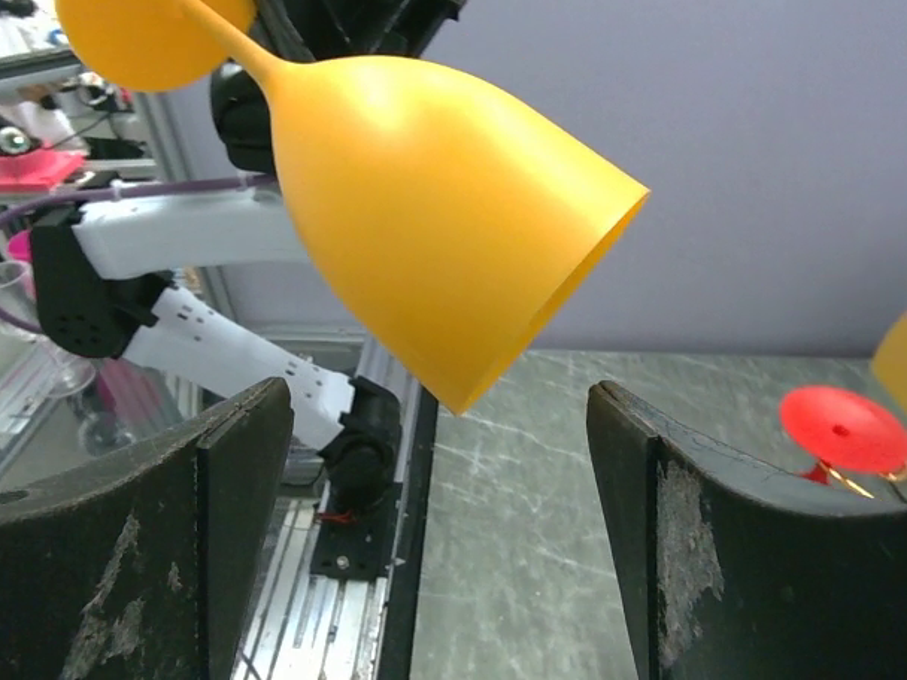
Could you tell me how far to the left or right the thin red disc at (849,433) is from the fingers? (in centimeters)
25.2 centimeters to the right
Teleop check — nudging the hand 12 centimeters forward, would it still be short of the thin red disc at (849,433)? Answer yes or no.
No
